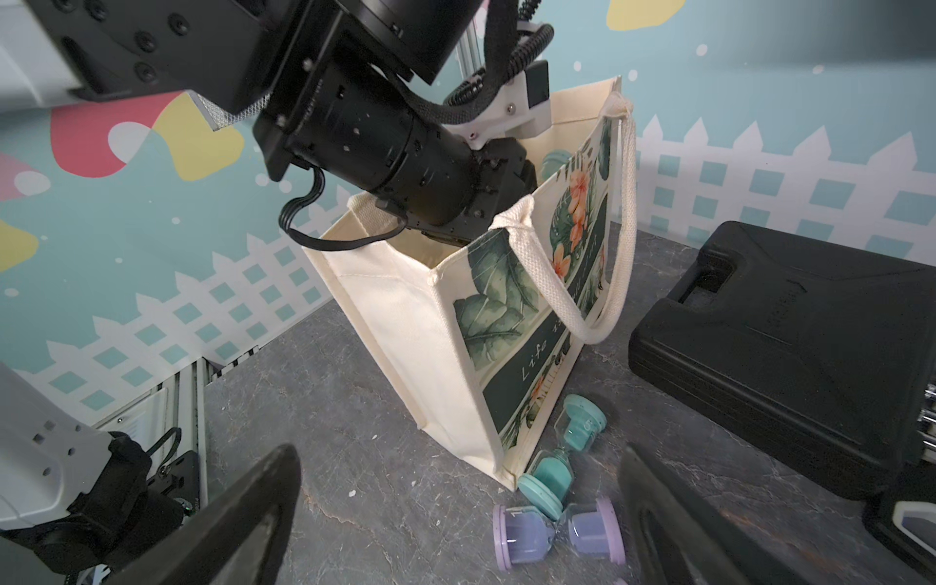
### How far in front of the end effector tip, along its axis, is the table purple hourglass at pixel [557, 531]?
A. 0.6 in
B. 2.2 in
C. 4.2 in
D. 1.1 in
C.

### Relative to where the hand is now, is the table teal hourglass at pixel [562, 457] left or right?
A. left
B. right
B.

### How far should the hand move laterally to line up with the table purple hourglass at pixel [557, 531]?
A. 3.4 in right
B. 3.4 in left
A.

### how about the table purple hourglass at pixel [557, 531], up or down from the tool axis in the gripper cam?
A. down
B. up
A.

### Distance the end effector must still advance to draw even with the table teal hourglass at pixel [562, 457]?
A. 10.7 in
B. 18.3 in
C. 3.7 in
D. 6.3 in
D.

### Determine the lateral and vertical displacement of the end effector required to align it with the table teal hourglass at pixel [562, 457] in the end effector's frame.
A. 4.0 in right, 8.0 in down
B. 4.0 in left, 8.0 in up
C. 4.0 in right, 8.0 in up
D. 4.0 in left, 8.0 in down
A.

